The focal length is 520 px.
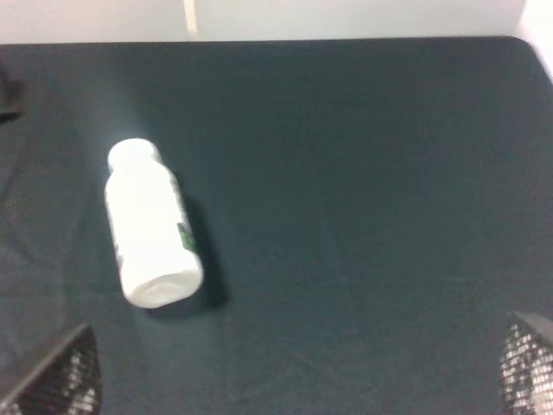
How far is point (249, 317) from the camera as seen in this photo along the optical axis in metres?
0.401

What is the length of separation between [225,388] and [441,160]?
0.304 meters

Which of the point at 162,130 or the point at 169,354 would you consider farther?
the point at 162,130

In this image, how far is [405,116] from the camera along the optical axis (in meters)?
0.564

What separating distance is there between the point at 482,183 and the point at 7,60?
21.39 inches

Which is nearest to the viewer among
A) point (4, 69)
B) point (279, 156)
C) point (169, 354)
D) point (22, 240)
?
point (169, 354)

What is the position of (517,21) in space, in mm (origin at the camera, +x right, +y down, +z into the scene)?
(302, -237, 672)

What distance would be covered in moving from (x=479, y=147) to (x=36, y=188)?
1.407 ft

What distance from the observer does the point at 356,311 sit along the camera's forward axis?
1.335 ft

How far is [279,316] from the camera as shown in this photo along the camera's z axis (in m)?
0.403

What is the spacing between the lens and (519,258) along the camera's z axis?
0.443 metres

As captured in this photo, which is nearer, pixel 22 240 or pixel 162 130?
pixel 22 240

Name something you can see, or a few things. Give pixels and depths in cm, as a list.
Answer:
- bottle (149, 238): 39.5 cm

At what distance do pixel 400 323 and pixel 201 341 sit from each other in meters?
0.150

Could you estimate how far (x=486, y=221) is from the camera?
0.469 metres

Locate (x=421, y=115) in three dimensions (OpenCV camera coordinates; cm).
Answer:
(15.3, -9.9, 56.6)

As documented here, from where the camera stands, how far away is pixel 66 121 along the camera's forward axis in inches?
21.63

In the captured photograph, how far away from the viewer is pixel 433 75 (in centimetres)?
61.5
